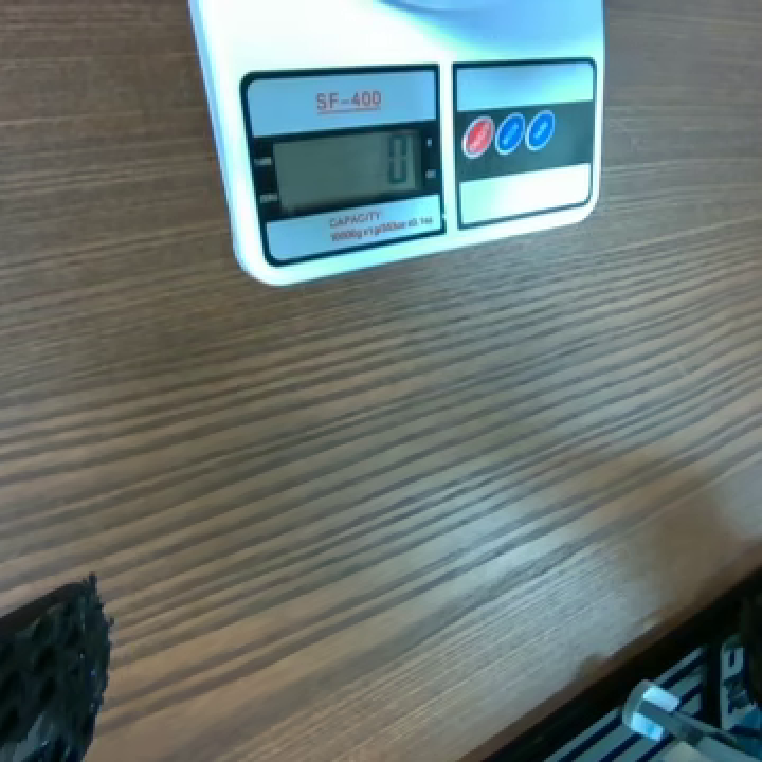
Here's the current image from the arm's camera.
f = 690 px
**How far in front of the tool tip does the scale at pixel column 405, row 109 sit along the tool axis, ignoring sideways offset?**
6.5 in along the approach axis.

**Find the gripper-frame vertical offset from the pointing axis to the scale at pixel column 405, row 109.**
Shift 2.1 in up.

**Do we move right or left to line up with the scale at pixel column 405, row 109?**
My answer: left.

